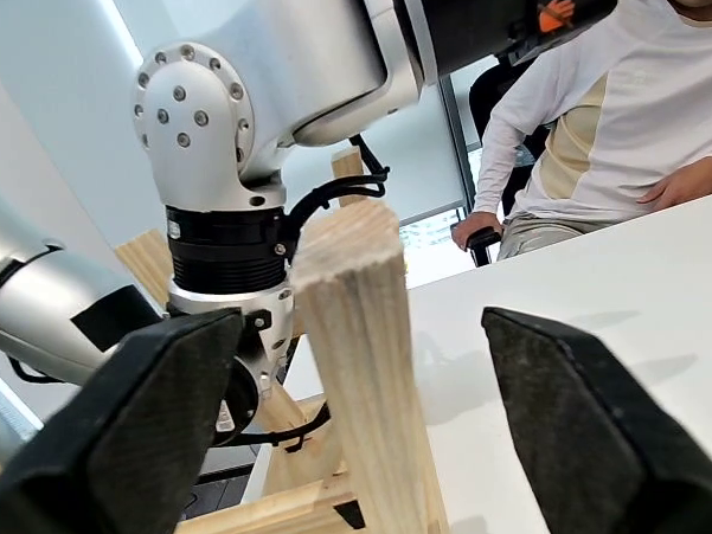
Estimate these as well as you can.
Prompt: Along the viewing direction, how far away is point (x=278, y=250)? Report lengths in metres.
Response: 0.203

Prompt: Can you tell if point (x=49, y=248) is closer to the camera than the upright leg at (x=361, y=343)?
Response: No.

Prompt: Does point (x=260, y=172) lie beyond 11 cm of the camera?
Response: Yes.

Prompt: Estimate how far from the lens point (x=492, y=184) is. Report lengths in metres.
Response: 1.035

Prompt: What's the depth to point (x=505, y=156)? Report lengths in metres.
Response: 1.012

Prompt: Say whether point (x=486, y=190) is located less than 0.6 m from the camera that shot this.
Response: No.

